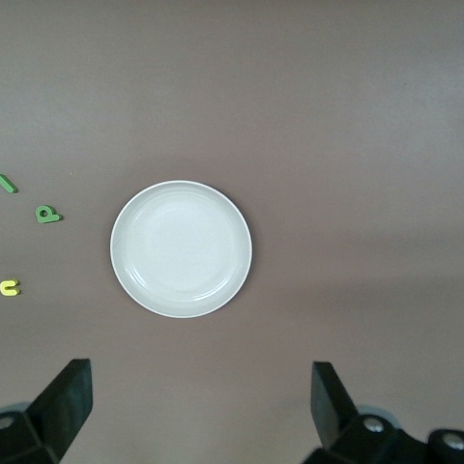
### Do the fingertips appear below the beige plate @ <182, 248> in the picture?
Yes.

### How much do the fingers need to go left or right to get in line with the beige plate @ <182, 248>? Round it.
To be in line with the beige plate @ <182, 248>, the fingertips should slide 5 cm to the left.

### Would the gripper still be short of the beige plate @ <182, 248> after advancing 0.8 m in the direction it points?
no

